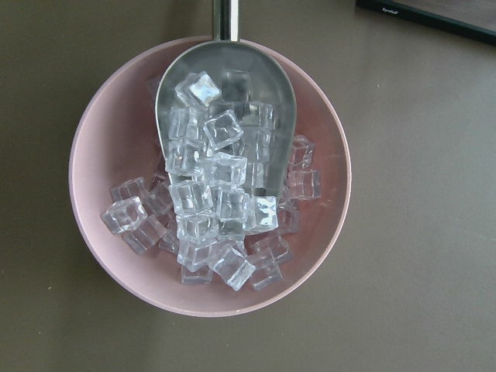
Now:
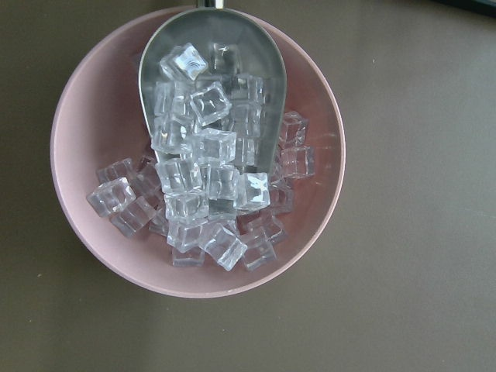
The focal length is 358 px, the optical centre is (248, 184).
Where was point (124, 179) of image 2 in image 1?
[137, 198]
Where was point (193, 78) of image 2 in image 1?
[206, 104]
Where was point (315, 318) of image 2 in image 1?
[318, 336]
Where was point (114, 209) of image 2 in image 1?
[126, 227]
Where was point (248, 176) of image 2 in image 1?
[257, 199]
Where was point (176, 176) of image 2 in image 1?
[188, 197]
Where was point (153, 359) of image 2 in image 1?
out of view
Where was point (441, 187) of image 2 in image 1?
[443, 209]
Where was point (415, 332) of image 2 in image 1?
[416, 352]
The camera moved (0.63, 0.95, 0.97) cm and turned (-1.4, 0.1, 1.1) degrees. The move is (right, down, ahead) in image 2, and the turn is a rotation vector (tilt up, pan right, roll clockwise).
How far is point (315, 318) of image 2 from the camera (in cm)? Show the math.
In image 1: (318, 336)
Lens distortion: small
With the camera's turn undone = (318, 336) rotated by (1.4, -0.1, -1.1) degrees = (319, 324)
Disparity in y = 324 - 318 = 6 px, too small to triangulate
Depth: about 34.8 cm
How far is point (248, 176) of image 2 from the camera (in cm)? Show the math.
In image 1: (257, 199)
Lens distortion: small
With the camera's turn undone = (257, 199) rotated by (1.4, -0.1, -1.1) degrees = (257, 190)
Disparity in y = 190 - 176 = 14 px
Pixels from centre = 190 - 184 = 6 px
Depth = (focal length * move down - pixels from centre * move ahead) / disparity = (358 * 0.95 - 6 * 0.97) / 14 = (340.1 - 5.82) / 14 = 334.28 / 14 = 23.9 cm
